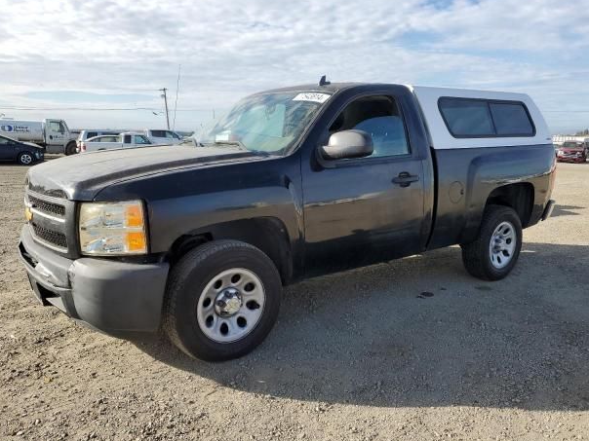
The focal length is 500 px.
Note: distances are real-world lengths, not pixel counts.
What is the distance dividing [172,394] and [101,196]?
1267mm

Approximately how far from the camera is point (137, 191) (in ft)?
9.65

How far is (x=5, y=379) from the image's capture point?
314 cm

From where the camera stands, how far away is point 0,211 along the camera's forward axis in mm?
9169

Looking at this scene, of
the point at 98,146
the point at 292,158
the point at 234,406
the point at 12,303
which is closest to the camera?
the point at 234,406

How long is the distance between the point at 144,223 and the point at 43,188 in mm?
916

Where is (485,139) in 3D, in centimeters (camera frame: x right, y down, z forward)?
(192, -82, 503)

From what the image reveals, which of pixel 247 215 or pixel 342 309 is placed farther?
pixel 342 309

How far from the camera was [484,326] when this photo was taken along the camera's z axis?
4098 mm

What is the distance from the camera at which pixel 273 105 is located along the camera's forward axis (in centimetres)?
434

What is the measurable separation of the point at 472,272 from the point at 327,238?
2.24 meters

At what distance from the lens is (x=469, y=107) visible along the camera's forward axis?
508cm

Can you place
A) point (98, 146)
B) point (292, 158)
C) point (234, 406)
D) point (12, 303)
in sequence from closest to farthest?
point (234, 406), point (292, 158), point (12, 303), point (98, 146)

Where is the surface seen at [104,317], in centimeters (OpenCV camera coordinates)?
(-112, 58, 294)

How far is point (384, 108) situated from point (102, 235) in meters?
2.63

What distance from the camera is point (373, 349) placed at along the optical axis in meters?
3.66

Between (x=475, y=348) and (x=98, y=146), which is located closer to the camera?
(x=475, y=348)

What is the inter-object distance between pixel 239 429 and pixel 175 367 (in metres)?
0.83

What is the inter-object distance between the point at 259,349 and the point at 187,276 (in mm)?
878

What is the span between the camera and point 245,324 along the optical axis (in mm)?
3463

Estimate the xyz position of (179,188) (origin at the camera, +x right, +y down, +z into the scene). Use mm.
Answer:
(-710, -199, 3080)

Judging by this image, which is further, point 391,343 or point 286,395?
point 391,343

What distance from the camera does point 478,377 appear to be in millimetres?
3291
